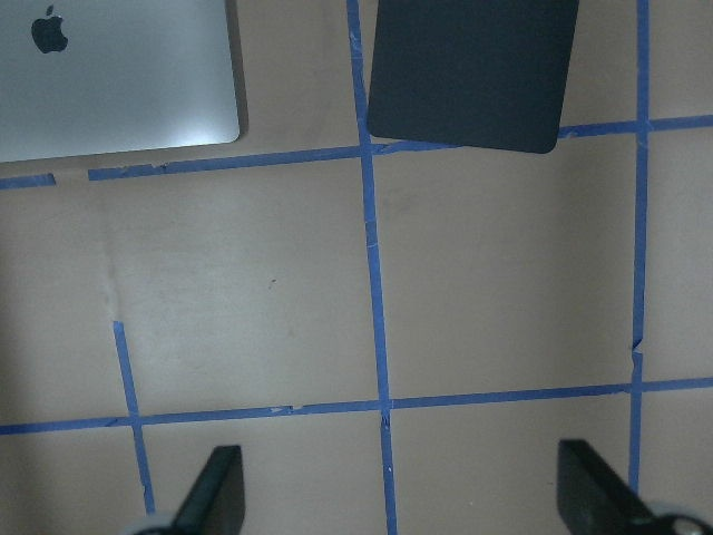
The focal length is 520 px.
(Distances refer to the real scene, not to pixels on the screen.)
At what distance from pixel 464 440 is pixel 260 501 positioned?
0.703 feet

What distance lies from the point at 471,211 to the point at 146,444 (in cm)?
39.0

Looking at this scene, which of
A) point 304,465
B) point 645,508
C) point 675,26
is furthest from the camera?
point 304,465

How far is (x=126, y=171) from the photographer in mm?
466

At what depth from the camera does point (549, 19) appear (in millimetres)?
430

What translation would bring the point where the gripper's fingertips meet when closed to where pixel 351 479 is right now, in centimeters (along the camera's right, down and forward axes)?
(-1.9, 15.4, 35.7)

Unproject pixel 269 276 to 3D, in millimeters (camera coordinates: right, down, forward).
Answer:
(-83, 9, 481)

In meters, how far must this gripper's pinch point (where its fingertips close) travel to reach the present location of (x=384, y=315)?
0.33

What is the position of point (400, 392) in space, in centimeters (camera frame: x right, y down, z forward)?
(4.0, 12.0, 49.8)

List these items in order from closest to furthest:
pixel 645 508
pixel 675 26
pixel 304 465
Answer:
pixel 645 508 < pixel 675 26 < pixel 304 465

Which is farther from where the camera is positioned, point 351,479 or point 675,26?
point 351,479

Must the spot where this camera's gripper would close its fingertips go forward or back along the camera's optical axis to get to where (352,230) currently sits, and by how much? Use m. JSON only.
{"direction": "forward", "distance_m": 0.310}

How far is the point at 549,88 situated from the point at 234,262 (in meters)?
0.32

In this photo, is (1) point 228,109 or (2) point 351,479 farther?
(2) point 351,479

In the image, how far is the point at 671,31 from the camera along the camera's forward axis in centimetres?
43.1

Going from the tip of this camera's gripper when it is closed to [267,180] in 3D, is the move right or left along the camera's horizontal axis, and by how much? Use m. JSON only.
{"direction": "left", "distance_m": 0.093}

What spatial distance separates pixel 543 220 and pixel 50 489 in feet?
1.83

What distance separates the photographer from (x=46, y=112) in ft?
1.47

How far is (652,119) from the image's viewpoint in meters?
0.44

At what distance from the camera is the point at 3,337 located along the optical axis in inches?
19.71

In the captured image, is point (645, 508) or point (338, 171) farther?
point (338, 171)

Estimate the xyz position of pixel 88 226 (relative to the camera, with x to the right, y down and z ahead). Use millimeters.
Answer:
(-249, -38, 477)

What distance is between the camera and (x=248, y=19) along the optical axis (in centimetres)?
43.8

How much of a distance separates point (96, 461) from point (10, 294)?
18.6 centimetres

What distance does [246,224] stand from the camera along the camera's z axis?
472 mm

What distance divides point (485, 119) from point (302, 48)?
0.551 ft

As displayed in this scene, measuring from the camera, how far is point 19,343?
501mm
